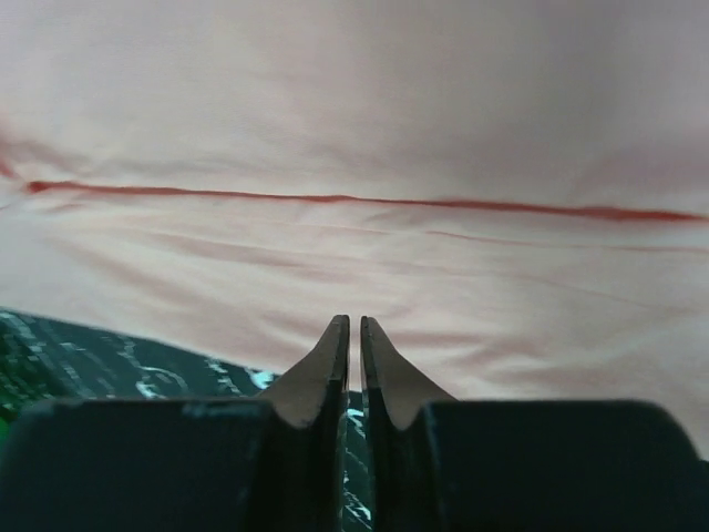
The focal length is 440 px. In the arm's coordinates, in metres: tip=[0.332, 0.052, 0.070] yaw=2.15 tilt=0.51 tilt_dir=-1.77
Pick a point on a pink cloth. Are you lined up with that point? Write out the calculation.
Pink cloth: pixel (366, 133)
Going straight down, the gripper lands at: (403, 253)
Error right in the image ~ -0.017 m
Error up in the image ~ 0.052 m
Image right, in the arm's axes = (cos(yaw), sin(yaw)) = (cos(2.15), sin(2.15)) = (-0.547, 0.837)
Image up, in the arm's axes = (-sin(yaw), cos(yaw)) = (-0.837, -0.547)
Move = error right * image right + error up * image up = -0.017 * (-0.547, 0.837) + 0.052 * (-0.837, -0.547) = (-0.034, -0.043) m
Target = tip + move = (0.332, 0.052) + (-0.034, -0.043) = (0.298, 0.009) m
Length of the move = sqrt((-0.034)**2 + (-0.043)**2) = 0.055 m
Lined up (within 0.02 m)? 0.055 >= 0.02, so no
